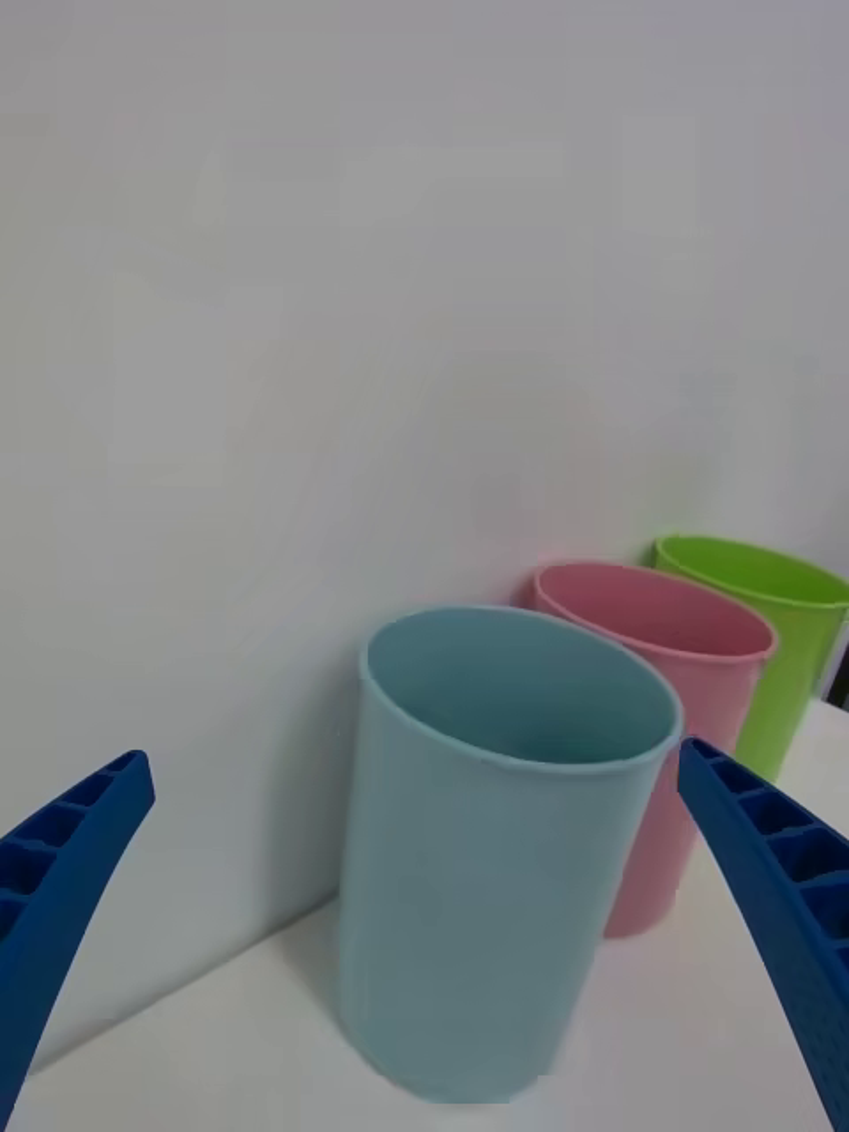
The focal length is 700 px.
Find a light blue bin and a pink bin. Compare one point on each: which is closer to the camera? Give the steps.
Light blue bin: at (496, 803), depth ≈ 29.4 cm
Pink bin: at (711, 697), depth ≈ 41.7 cm
Depths: 29.4 < 41.7
Answer: light blue bin
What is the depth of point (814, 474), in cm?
82.8
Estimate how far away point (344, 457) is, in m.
0.361
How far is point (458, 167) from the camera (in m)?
0.349
